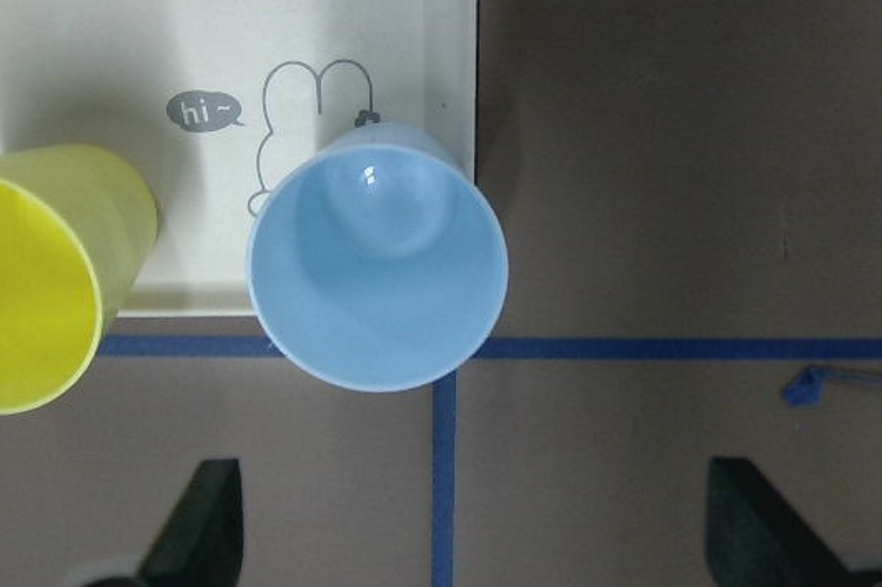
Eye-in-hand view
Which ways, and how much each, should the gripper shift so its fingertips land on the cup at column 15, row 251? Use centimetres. left: 16; up: 2; forward: 12
